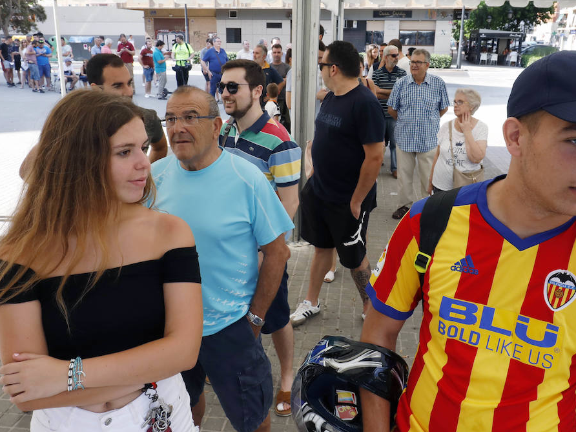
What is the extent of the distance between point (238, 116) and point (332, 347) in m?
2.31

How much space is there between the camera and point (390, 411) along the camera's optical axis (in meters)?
1.62

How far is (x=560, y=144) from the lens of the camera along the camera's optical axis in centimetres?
132

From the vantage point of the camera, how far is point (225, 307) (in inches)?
101

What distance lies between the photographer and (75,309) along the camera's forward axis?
1643 millimetres

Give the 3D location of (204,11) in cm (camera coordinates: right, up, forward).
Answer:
(-669, 1622, 4744)

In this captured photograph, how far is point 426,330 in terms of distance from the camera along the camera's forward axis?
5.14 ft

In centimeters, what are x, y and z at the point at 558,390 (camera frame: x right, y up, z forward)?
(64, -42, 139)

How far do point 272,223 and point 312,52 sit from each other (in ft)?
12.5

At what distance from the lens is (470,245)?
148cm

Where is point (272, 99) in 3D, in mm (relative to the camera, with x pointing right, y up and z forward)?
(-254, 1904, 9751)

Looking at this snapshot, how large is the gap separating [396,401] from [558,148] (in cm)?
79

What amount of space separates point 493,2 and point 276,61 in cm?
443

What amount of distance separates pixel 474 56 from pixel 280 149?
49.3m

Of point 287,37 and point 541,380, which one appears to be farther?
point 287,37

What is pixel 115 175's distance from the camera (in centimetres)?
171

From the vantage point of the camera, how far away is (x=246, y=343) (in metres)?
2.63

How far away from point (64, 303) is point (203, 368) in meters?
1.20

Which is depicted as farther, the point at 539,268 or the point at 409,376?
the point at 409,376

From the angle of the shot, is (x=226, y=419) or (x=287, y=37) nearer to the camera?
(x=226, y=419)

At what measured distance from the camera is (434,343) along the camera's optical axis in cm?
153

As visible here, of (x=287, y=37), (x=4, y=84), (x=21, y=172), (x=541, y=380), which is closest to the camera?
(x=541, y=380)

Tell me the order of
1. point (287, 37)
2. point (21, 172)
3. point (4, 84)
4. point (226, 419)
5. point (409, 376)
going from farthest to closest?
1. point (287, 37)
2. point (4, 84)
3. point (226, 419)
4. point (21, 172)
5. point (409, 376)
